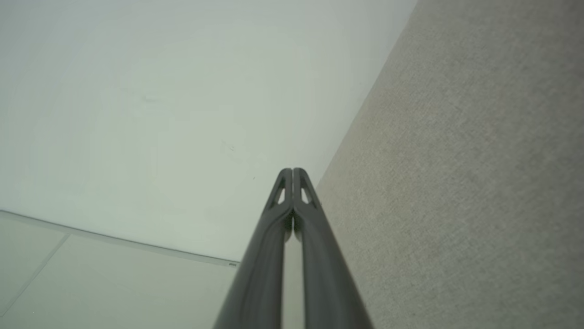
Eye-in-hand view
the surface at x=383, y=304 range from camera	21.3 centimetres
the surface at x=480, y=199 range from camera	15.0 centimetres
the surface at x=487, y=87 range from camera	16.2 centimetres
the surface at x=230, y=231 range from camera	91.9 centimetres
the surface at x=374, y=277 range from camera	23.4 centimetres
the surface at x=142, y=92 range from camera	61.2 centimetres
